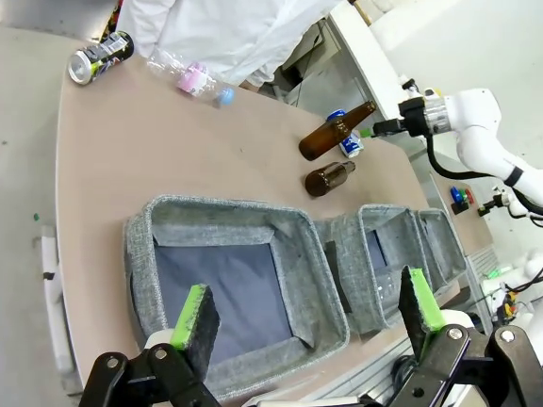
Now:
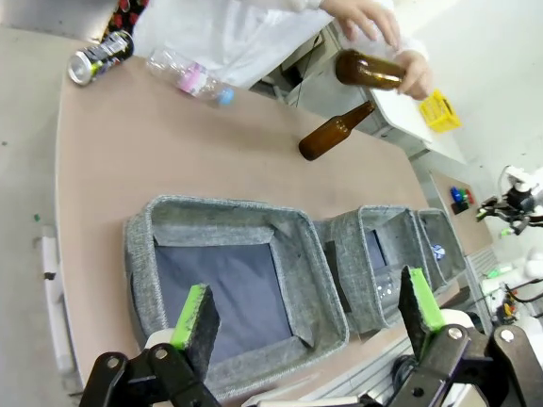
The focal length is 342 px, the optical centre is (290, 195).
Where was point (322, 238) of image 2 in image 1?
[323, 238]
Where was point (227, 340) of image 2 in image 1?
[227, 340]
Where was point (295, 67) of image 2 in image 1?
[295, 67]
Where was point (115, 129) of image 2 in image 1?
[115, 129]
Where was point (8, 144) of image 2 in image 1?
[7, 143]
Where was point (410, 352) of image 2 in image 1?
[410, 353]
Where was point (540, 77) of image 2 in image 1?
[540, 77]
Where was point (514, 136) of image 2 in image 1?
[514, 136]
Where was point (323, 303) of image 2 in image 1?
[324, 304]
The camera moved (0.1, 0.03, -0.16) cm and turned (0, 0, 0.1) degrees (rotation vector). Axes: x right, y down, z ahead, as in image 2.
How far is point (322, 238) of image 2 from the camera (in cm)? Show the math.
Match in image 1: (323, 238)
Lens distortion: small
Corrected for the turn = (323, 238) rotated by (0, 0, -0.1) degrees = (323, 238)
Disparity in x = 323 - 322 = 1 px, too small to triangulate
Estimated depth ≈ 59.7 cm
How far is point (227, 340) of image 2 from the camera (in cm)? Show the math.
Match in image 1: (227, 340)
Lens distortion: too large to triangulate
Estimated depth ≈ 41.8 cm
